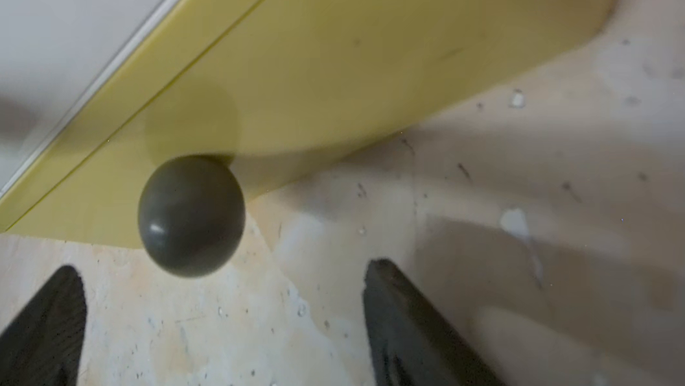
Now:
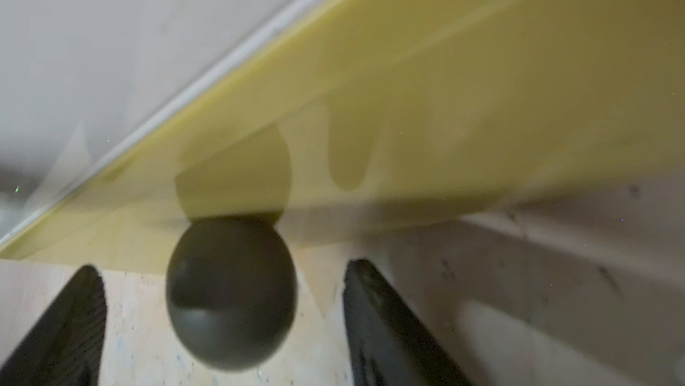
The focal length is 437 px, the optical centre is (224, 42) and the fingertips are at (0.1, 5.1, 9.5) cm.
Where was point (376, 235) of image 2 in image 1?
[310, 173]
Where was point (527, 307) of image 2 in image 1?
[414, 204]
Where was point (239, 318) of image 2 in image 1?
[199, 228]
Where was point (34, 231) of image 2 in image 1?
[27, 187]
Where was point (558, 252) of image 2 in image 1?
[434, 160]
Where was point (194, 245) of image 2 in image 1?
[158, 180]
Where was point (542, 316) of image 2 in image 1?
[423, 207]
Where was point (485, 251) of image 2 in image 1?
[387, 171]
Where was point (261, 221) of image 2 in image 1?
[216, 160]
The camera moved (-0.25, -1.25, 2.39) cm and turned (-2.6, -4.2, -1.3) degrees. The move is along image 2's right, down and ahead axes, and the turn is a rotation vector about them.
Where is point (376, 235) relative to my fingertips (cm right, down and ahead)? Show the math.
Same point in image 1: (310, 173)
Lens distortion: small
Corrected for the turn = (310, 173) rotated by (2.6, 4.2, 1.3) degrees = (340, 156)
Shift in y = 156 - 235 = -79 px
Pixels from centre = 156 - 42 = 114 px
Depth = (focal length * move down - pixels from centre * move ahead) / shift = (437 * (-1.25) - 114 * 2.39) / (-79) = (-546.25 - 272.46) / (-79) = -818.71 / (-79) = 10.4 cm
Right of the camera ≈ 3.6 cm
Down from the camera ≈ 4.3 cm
From the fingertips = (right, down, depth) - fingertips = (3.6, 4.3, 10.4) - (0.1, 5.1, 9.5) = (3.5, -0.8, 0.9) cm
Would the fingertips close on that exact spot? maybe
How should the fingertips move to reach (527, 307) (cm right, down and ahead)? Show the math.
Same point in image 1: (414, 204)
Lens distortion: small
Corrected for the turn = (414, 204) rotated by (2.6, 4.2, 1.3) degrees = (446, 192)
Shift in y = 192 - 307 = -115 px
Pixels from centre = 192 - 42 = 150 px
Depth = (focal length * move down - pixels from centre * move ahead) / shift = (437 * (-1.25) - 150 * 2.39) / (-115) = (-546.25 - 358.5) / (-115) = -904.75 / (-115) = 7.9 cm
Right of the camera ≈ 5.5 cm
Down from the camera ≈ 4.5 cm
From the fingertips = (right, down, depth) - fingertips = (5.5, 4.5, 7.9) - (0.1, 5.1, 9.5) = (5.4, -0.6, -1.6) cm
Would the fingertips close on that exact spot? no
